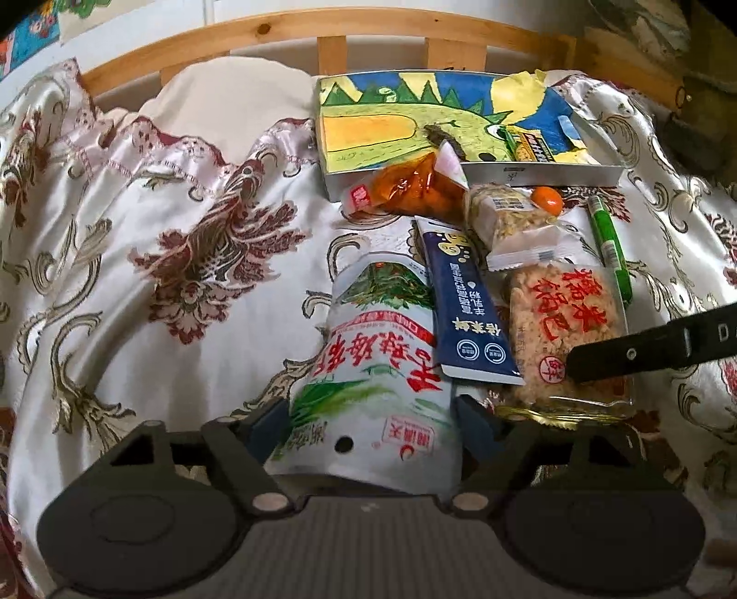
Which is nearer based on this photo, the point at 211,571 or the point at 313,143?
the point at 211,571

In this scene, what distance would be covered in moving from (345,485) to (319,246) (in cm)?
18.5

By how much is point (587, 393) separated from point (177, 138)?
0.46 m

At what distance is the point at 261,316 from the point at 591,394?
0.20m

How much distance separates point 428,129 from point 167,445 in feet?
1.32

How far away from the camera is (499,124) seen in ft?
1.25

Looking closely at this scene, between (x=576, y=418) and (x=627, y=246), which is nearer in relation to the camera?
(x=576, y=418)

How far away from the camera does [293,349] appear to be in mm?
194

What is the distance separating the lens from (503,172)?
0.29m

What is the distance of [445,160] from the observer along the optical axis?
0.809 ft

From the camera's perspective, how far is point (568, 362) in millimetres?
158

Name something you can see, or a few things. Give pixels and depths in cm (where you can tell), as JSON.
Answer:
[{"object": "orange sauce pouch", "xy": [406, 188], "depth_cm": 27.3}, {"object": "navy packet", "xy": [470, 313], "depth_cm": 18.4}, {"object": "wooden rail", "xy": [276, 32]}, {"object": "grain bar packet", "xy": [510, 221], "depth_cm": 19.9}, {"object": "grey box", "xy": [543, 176], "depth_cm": 30.1}]

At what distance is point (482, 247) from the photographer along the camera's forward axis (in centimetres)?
23.3

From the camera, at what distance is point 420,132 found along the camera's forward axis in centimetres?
36.6

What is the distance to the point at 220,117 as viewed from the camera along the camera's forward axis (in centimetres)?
35.4

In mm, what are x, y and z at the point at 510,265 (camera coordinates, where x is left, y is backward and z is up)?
(-84, -192, 33)

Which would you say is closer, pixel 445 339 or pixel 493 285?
pixel 445 339

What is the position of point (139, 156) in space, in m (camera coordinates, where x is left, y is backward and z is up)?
(0.255, -0.278, 0.180)
